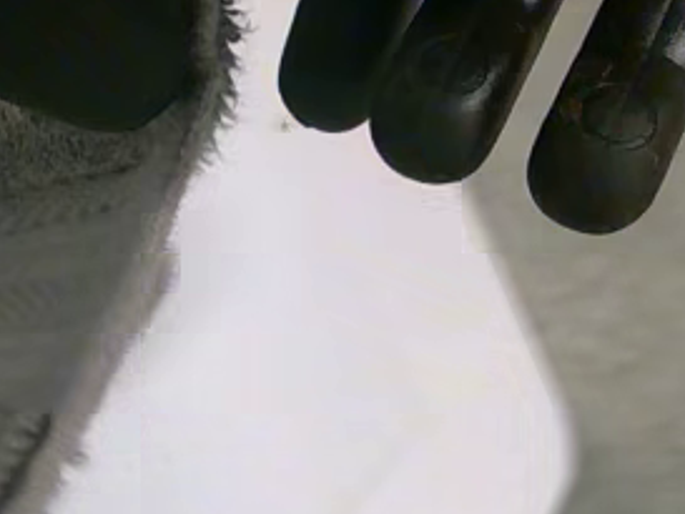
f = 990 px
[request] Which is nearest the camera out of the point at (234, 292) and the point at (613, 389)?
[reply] The point at (234, 292)
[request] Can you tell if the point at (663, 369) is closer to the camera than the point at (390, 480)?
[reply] No
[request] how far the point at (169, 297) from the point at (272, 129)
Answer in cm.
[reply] ~14.4 cm
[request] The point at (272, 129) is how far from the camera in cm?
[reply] ~53.7 cm
